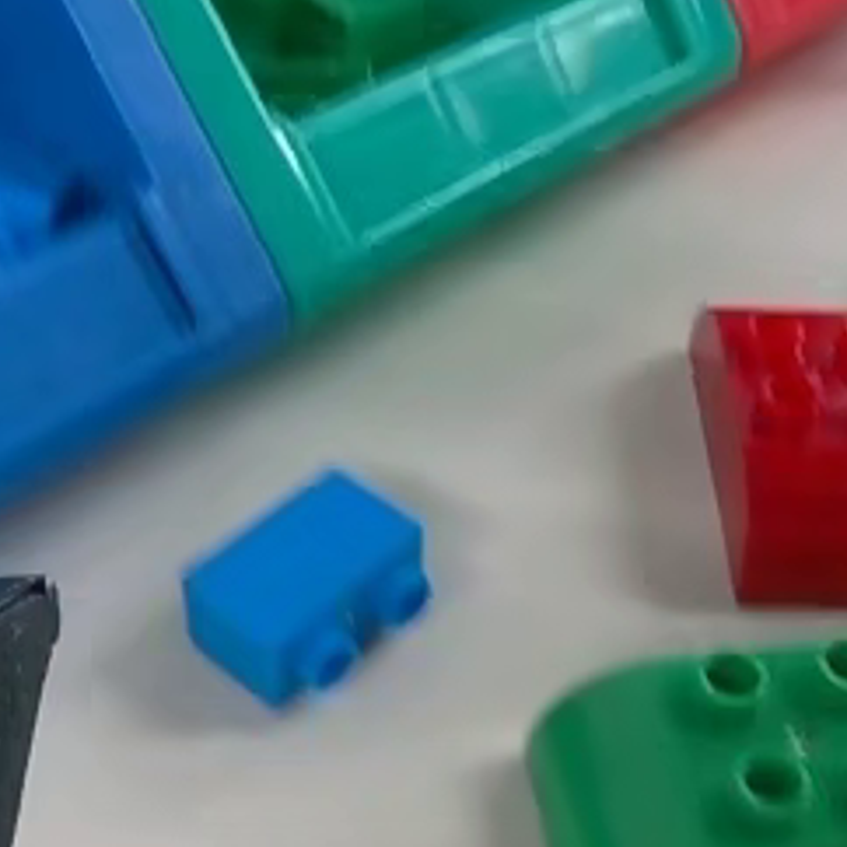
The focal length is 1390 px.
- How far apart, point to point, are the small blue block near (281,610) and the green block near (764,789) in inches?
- Close to 2.7 inches.
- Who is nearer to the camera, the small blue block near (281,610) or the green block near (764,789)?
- The closer one is the green block.
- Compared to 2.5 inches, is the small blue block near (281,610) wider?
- No.
